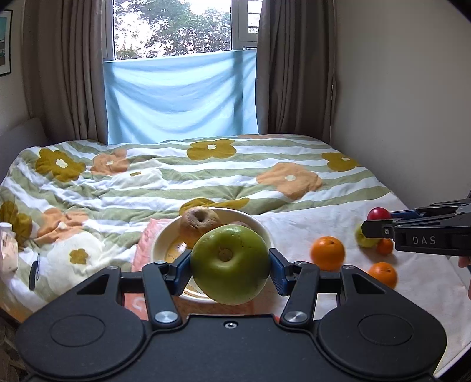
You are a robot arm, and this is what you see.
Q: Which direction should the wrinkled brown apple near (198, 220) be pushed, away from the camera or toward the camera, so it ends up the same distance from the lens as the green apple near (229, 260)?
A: toward the camera
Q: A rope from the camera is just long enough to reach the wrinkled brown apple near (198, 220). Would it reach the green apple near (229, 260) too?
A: yes
